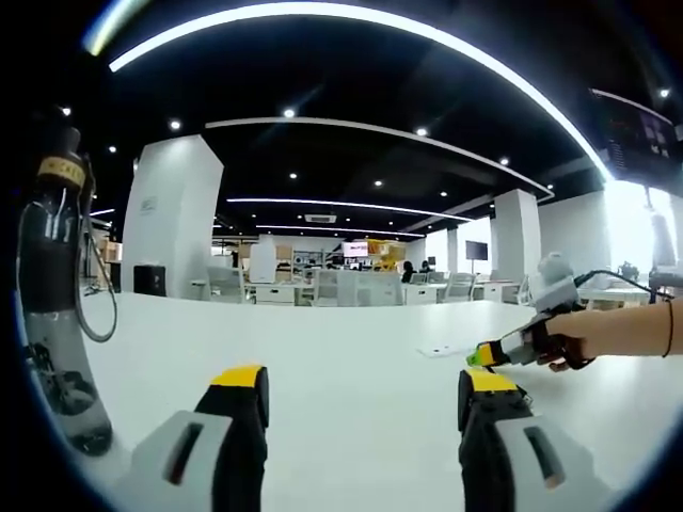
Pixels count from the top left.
Compared to the point at [493, 148], how much farther from the lens is the point at [521, 191]?
=> 0.61 m
Would the point at [210, 352] be more than 0.15 m from the camera in this shot?
=> yes
What's the depth of the point at [316, 236] in this frame?
=> 5.36 m
From this vantage point, how far off is the point at [521, 202]?
=> 3.31 m
The point at [494, 260] or the point at [425, 83], which one's closer?
=> the point at [425, 83]
Find the real distance, not the image one, between the point at [521, 191] and the point at [493, 148].
=> 1.25 m
